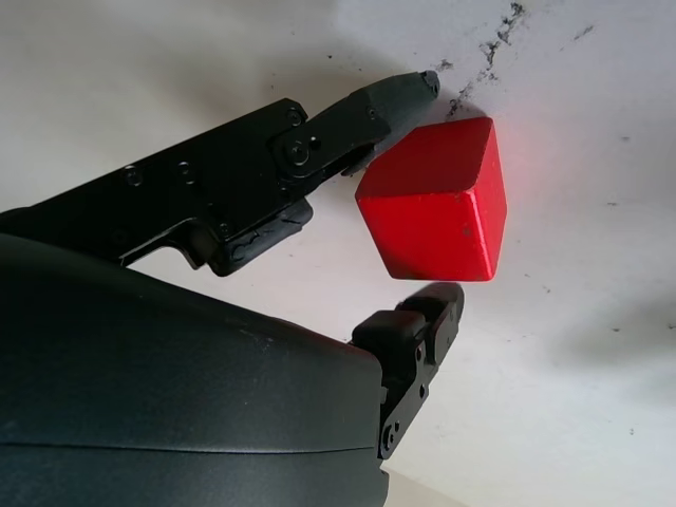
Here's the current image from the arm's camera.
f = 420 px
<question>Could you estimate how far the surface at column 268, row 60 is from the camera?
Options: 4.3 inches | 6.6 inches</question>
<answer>6.6 inches</answer>
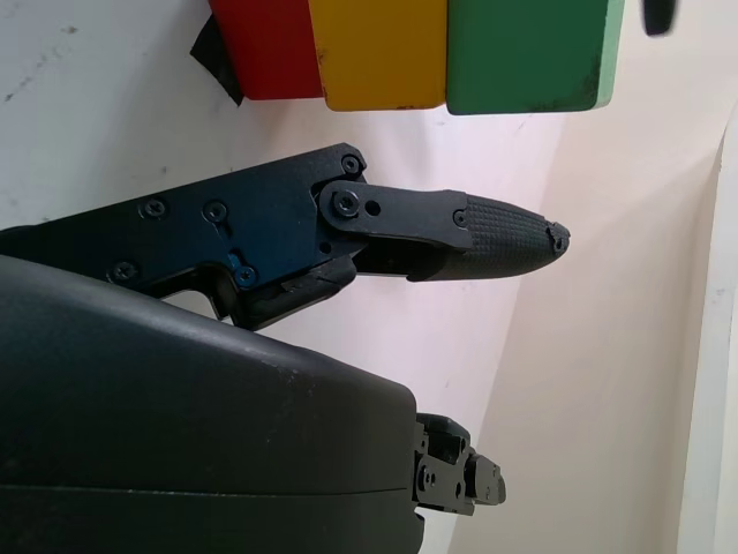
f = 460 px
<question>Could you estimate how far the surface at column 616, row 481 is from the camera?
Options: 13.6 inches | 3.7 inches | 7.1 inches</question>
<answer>13.6 inches</answer>
